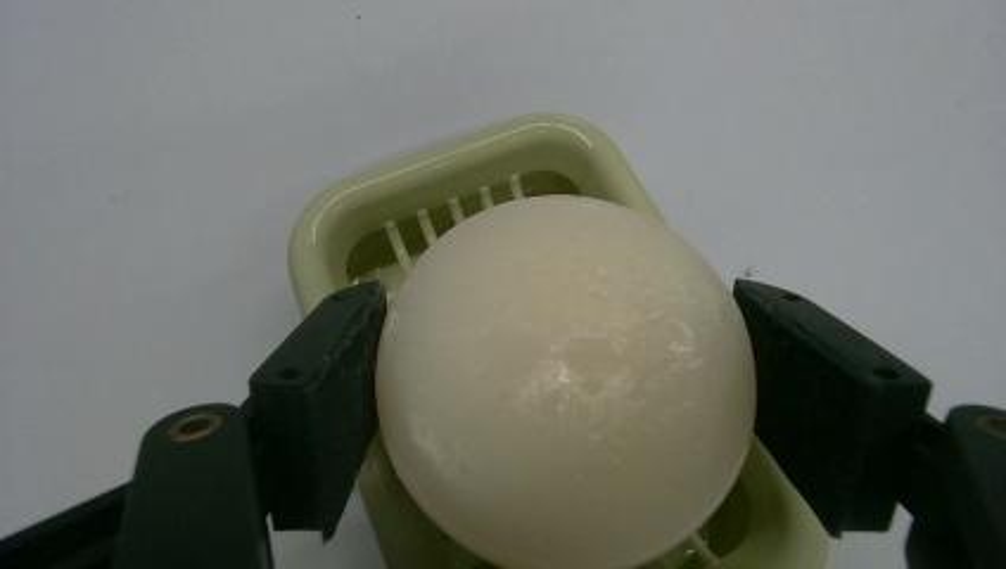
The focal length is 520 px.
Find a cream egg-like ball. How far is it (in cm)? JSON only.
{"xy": [568, 363], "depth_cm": 7.5}
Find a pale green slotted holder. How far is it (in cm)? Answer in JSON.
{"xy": [378, 216], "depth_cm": 12.8}
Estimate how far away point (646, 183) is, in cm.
16.3
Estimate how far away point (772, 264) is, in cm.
15.4
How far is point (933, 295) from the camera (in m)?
0.152
